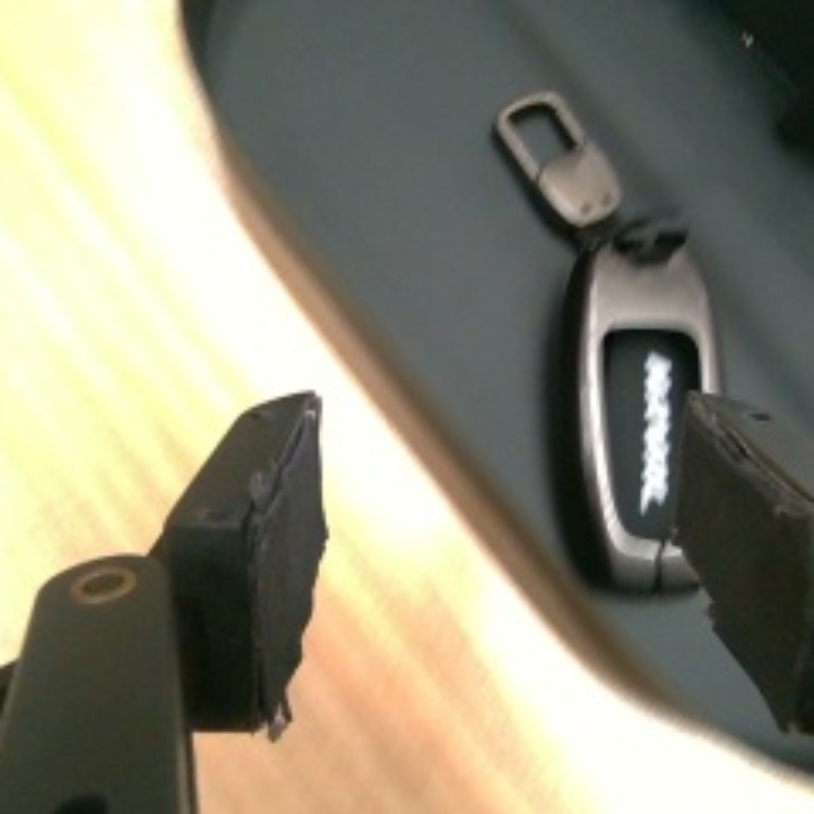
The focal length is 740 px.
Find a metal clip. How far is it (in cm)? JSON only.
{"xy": [578, 188], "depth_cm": 20.7}
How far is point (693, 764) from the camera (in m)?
0.18
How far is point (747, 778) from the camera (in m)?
0.18
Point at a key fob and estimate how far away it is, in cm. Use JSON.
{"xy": [639, 310], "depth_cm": 18.5}
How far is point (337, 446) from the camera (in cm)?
18.8
